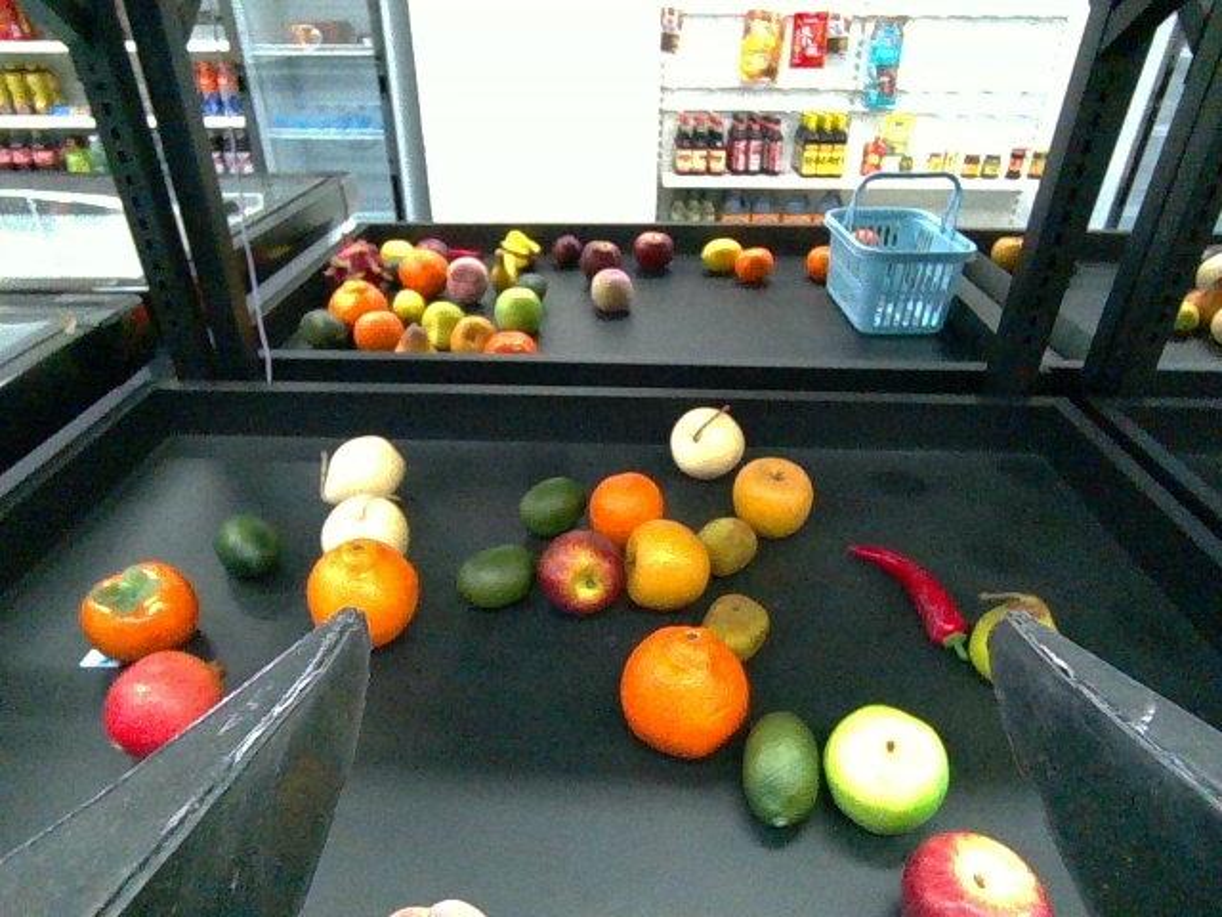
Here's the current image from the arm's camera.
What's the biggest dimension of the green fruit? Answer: approx. 7.9 centimeters
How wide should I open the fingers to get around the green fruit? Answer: approx. 5.6 centimeters
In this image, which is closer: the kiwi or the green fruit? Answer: the green fruit
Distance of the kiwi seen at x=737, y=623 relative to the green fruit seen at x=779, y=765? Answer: approx. 14.0 centimeters
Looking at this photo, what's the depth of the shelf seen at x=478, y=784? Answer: approx. 57.1 centimeters
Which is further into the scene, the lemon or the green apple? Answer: the lemon
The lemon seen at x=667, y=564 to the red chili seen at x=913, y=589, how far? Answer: approx. 24.6 centimeters
